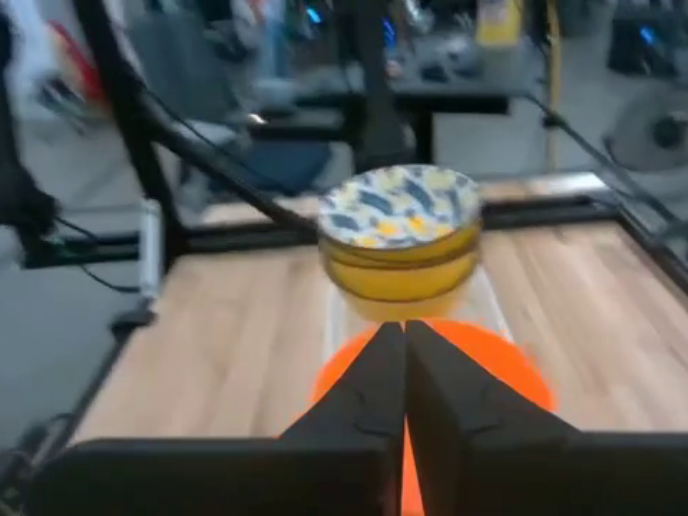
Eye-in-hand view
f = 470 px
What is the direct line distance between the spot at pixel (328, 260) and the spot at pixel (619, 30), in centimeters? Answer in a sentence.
A straight line from the spot at pixel (328, 260) to the spot at pixel (619, 30) would be 522.2 centimeters long.
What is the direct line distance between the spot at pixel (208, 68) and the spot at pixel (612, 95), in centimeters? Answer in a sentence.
A straight line from the spot at pixel (208, 68) to the spot at pixel (612, 95) would be 373.5 centimeters long.
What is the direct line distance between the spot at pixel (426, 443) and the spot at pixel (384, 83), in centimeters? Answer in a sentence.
A straight line from the spot at pixel (426, 443) to the spot at pixel (384, 83) would be 67.5 centimeters long.
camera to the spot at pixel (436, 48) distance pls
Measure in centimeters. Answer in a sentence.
The z-distance from the camera to the spot at pixel (436, 48) is 123.3 centimeters.
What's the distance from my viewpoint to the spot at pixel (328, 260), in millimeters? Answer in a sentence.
In camera coordinates, the spot at pixel (328, 260) has a depth of 325 millimeters.
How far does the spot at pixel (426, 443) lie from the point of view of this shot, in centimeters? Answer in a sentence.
Seen from the camera, the spot at pixel (426, 443) lies at a depth of 8.1 centimeters.
